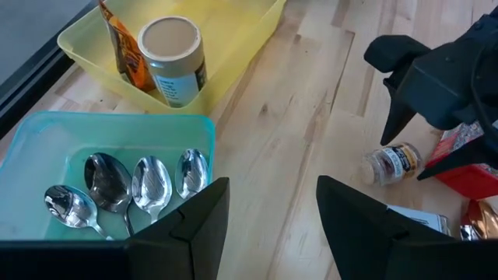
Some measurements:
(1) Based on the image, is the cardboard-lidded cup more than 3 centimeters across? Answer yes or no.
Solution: yes
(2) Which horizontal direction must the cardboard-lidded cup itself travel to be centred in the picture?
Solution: right
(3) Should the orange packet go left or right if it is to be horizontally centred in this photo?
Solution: right
